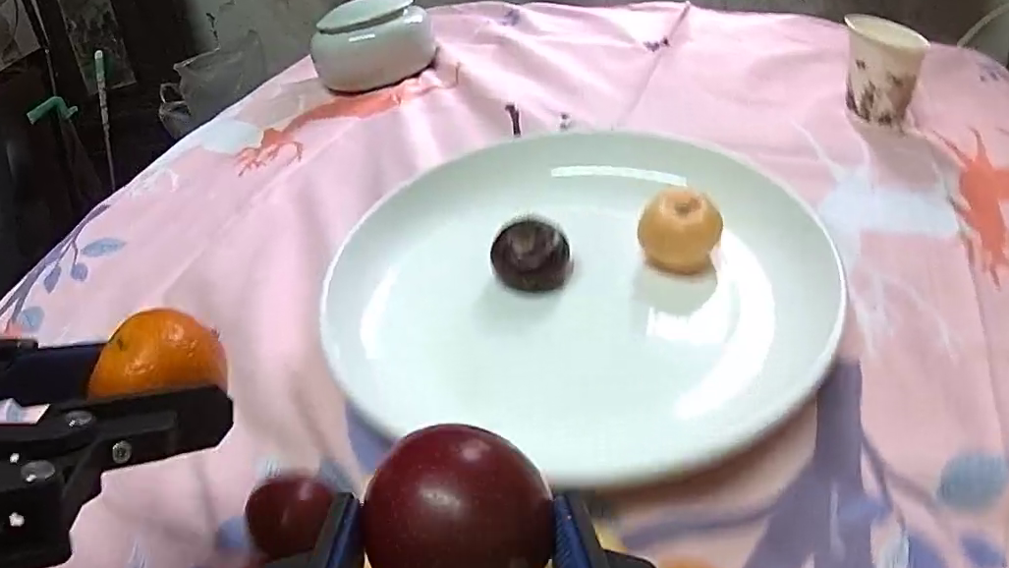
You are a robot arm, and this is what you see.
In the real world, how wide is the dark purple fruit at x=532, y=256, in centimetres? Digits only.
4.0
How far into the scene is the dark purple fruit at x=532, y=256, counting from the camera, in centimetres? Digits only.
29.5
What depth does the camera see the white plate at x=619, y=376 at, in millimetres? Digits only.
260
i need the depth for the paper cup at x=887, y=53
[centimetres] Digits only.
32.2
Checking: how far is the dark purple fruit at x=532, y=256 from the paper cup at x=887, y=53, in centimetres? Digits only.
33.0
